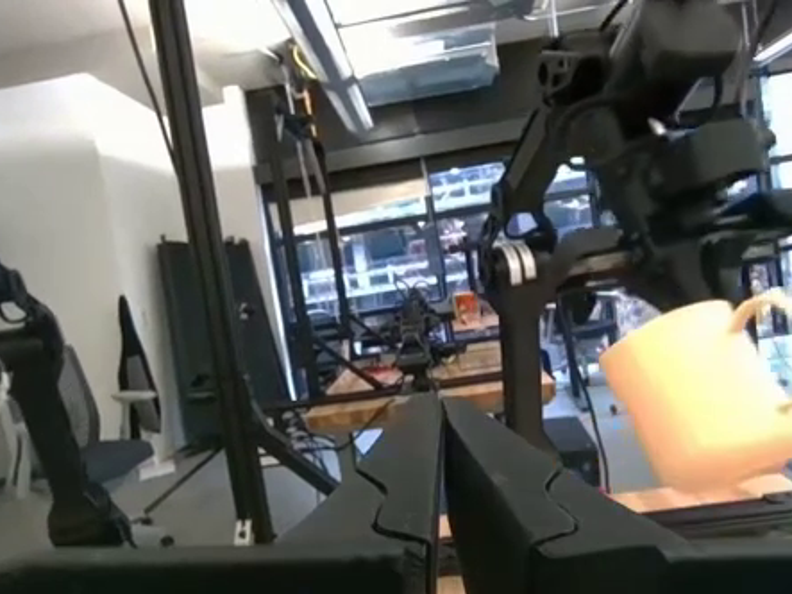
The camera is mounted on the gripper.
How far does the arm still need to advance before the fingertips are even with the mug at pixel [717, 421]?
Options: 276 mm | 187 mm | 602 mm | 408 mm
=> 187 mm
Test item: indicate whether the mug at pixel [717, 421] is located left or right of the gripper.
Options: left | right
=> right
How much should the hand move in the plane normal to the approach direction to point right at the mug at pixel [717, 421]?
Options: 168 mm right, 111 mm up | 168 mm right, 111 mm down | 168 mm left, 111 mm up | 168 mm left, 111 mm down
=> 168 mm right, 111 mm down
